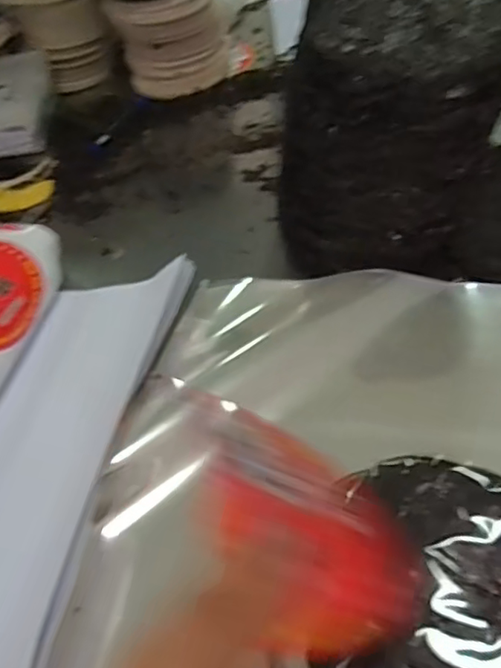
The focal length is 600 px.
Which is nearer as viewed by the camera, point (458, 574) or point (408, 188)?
point (458, 574)

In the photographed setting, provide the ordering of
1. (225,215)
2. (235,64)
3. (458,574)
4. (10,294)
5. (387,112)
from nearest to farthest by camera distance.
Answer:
(458,574) → (387,112) → (10,294) → (225,215) → (235,64)

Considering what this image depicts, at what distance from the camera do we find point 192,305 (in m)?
0.622

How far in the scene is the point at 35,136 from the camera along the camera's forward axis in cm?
84.6

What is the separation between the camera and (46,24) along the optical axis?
835mm

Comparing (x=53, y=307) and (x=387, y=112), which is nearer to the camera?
(x=387, y=112)

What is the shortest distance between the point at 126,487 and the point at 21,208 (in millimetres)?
453

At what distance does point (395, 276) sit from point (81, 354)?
326mm

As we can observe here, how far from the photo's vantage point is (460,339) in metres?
0.529

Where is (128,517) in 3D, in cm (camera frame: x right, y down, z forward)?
(-9.0, 13.6, 45.9)

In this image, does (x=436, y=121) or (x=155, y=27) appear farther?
(x=155, y=27)

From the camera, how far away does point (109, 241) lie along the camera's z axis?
720 mm

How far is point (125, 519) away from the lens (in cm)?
45.8

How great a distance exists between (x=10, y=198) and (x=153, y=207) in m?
0.185

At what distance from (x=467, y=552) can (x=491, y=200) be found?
0.431 meters

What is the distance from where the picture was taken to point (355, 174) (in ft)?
1.668

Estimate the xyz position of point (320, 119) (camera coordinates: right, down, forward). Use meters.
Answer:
(0.059, -0.184, 0.498)

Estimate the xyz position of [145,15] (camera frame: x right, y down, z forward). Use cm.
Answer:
(-14.3, -43.4, 79.8)

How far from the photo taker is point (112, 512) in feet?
1.509

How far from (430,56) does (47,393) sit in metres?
0.451

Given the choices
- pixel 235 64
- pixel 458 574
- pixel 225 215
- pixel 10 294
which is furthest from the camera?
pixel 235 64

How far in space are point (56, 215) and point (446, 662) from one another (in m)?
0.638

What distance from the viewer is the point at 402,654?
34.8 centimetres
